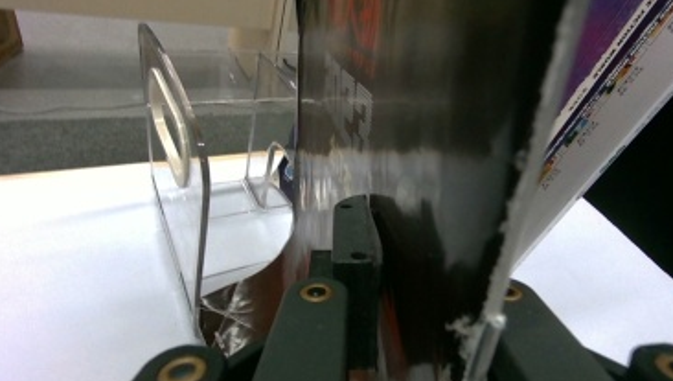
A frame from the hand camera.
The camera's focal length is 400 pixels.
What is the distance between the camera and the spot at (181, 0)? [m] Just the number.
1.34

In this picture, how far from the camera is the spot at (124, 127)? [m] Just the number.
1.43

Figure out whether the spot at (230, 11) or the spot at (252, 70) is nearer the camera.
spot at (252, 70)

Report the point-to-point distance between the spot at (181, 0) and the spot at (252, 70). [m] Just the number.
1.26

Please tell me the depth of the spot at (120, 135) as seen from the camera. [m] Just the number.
1.40

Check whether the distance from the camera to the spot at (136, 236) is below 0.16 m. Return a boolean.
false

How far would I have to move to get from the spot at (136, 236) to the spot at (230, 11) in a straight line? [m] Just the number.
1.34

